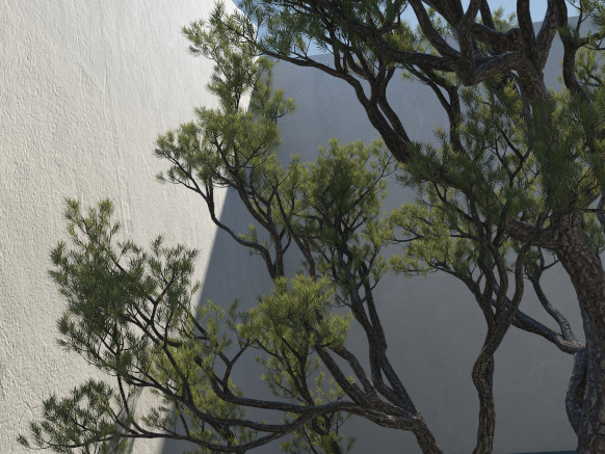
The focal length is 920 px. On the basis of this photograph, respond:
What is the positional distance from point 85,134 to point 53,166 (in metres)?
0.32

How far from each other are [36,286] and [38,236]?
0.16 metres

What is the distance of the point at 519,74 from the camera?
272cm

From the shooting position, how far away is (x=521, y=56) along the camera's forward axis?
2.66 metres

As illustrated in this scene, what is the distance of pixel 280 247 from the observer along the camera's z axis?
9.18ft

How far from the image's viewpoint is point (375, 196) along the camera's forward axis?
12.6ft

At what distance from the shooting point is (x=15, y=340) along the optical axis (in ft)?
8.67

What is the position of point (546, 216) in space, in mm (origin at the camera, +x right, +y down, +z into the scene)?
(634, -25, 2428)

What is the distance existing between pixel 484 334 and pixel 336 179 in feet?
8.59

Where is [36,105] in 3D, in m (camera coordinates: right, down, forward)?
(-0.85, -0.39, 2.98)

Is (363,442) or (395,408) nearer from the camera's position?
(395,408)

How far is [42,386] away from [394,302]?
365 centimetres

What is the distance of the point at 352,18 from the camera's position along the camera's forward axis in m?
2.54

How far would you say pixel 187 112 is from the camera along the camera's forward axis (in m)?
4.60

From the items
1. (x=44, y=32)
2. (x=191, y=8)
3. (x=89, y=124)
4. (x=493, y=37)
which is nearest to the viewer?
(x=493, y=37)

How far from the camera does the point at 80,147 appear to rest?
3.28 metres

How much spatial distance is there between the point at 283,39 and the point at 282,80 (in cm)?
393

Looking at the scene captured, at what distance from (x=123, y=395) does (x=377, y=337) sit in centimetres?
127

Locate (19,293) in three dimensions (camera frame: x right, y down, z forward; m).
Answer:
(-0.84, 0.20, 2.71)

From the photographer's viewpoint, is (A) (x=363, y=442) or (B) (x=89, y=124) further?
(A) (x=363, y=442)

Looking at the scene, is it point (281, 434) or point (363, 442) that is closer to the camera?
point (281, 434)

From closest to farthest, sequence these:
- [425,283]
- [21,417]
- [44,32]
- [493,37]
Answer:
[21,417], [493,37], [44,32], [425,283]

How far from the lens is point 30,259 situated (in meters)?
2.80
